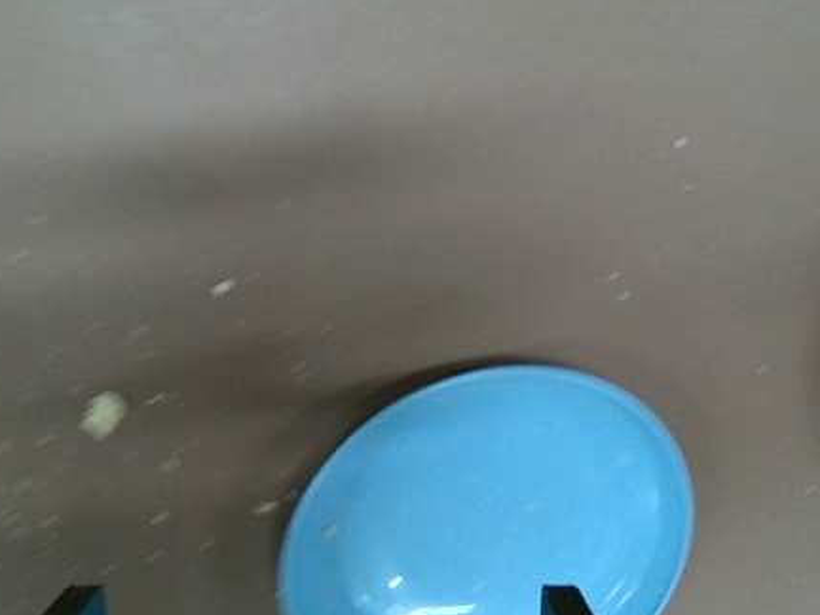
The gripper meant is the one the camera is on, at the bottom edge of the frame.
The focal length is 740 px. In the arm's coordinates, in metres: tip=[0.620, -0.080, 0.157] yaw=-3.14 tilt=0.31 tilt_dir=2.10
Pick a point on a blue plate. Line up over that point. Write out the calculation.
Blue plate: pixel (507, 481)
Going straight down, the gripper lands at: (286, 337)
Gap right in the picture ≈ 0.101 m
Gap up in the picture ≈ -0.080 m
Picture right, in the arm's axes = (cos(yaw), sin(yaw)) = (cos(-3.14), sin(-3.14)) = (-1.000, -0.002)
Picture up, in the arm's axes = (-sin(yaw), cos(yaw)) = (0.002, -1.000)
Move = gap right × picture right + gap up × picture up = 0.101 × (-1.000, -0.002) + (-0.080) × (0.002, -1.000) = (-0.101, 0.080) m
Target = tip + move = (0.620, -0.080) + (-0.101, 0.080) = (0.519, 0.000) m
Distance to move = √((-0.101)² + 0.080²) = 0.129 m
Lined up before moving (within 0.02 m)? 0.129 ≥ 0.02, so no
